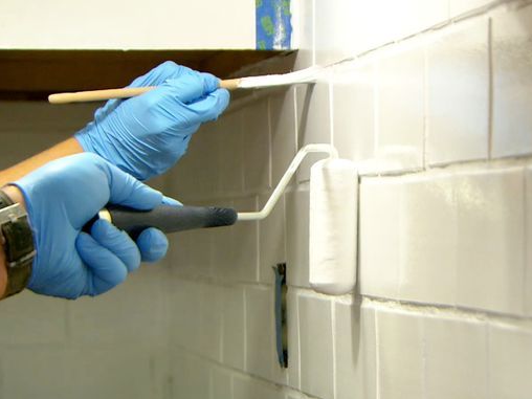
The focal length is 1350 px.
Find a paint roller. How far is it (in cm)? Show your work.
Pixel: (322, 219)
Endpoints: (97, 215), (357, 219)
Apparent span = √((357 − 97)² + (219 − 215)²) = 260 px
True span ≈ 19.8 cm
Distance from the camera = focal length × true span / apparent span = 1350 × 19.8 / 260 = 102.8 cm
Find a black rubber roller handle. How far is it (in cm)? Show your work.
Pixel: (165, 218)
Endpoints: (86, 225), (236, 217)
Apparent span = √((236 − 86)² + (225 − 217)²) = 150 px
True span ≈ 10.8 cm
Distance from the camera = focal length × true span / apparent span = 1350 × 10.8 / 150 = 97.2 cm
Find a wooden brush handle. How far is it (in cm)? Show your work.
Pixel: (118, 93)
Endpoints: (49, 100), (238, 83)
Apparent span = √((238 − 49)² + (100 − 83)²) = 190 px
True span ≈ 15.2 cm
Distance from the camera = focal length × true span / apparent span = 1350 × 15.2 / 190 = 108.0 cm
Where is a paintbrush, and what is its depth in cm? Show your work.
Pixel: (221, 84)
Endpoints: (49, 98), (313, 75)
Apparent span = √((313 − 49)² + (98 − 75)²) = 265 px
True span ≈ 21.7 cm
Distance from the camera = focal length × true span / apparent span = 1350 × 21.7 / 265 = 110.5 cm
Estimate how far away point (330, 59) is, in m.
1.10
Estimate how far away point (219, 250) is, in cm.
140.2
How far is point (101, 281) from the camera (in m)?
1.00
